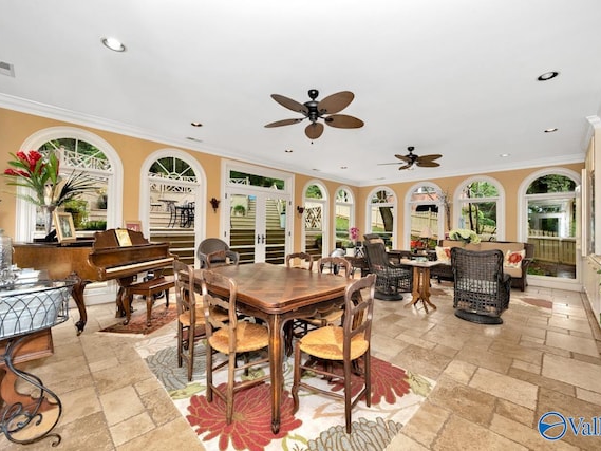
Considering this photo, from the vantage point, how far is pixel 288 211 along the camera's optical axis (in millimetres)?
7057

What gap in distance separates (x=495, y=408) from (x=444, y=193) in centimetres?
622

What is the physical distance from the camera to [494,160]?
230 inches

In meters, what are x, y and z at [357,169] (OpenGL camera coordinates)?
(1.52, 1.47, -7.13)

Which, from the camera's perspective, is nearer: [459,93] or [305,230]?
[459,93]

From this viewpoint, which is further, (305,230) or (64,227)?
(305,230)

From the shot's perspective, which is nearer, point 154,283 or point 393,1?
point 393,1

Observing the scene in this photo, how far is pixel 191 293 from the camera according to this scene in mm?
2015

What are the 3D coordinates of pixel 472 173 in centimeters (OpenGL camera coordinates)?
(432, 130, -669)

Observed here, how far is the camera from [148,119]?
4.20m

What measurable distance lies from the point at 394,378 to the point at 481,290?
2046 mm

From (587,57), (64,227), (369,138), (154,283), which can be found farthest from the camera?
(369,138)

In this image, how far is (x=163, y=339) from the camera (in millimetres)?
3032

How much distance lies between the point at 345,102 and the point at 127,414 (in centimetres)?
298

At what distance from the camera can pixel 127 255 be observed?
10.7 feet

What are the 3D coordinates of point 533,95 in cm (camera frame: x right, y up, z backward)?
(272, 151, -308)

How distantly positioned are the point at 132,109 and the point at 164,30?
1995 mm

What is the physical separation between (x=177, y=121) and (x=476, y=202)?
687 cm

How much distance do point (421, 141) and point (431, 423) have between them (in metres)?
4.33

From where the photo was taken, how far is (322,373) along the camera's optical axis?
182 cm

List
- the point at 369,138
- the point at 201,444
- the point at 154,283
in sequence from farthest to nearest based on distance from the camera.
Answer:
the point at 369,138, the point at 154,283, the point at 201,444

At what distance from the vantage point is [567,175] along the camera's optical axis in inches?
216

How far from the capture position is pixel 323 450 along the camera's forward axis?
4.95 ft
